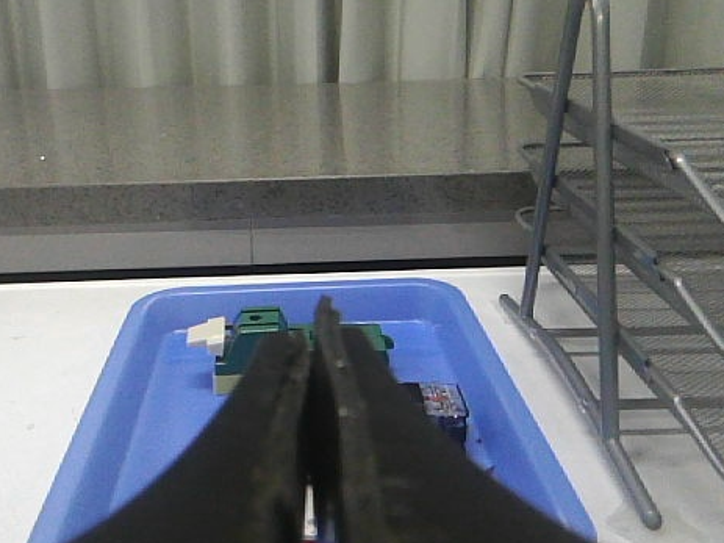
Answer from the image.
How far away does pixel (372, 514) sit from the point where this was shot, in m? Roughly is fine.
~0.07 metres

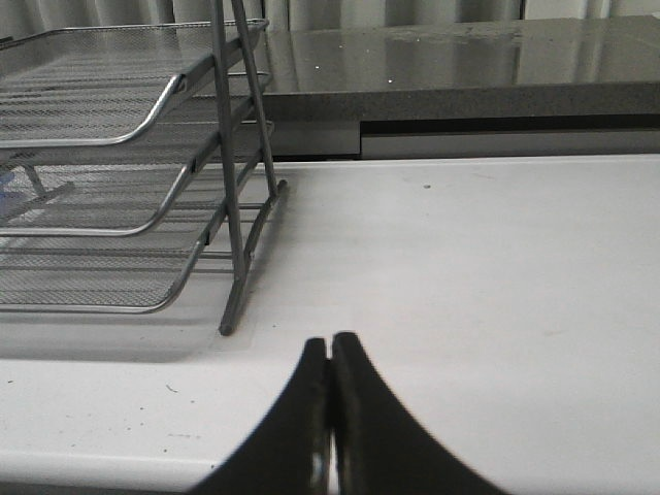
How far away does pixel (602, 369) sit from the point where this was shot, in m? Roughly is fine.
~0.34 metres

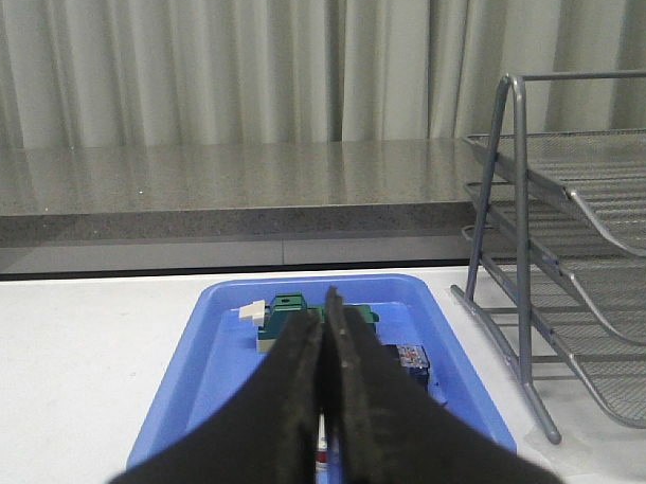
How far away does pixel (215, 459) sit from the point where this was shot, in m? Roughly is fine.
~0.07 metres

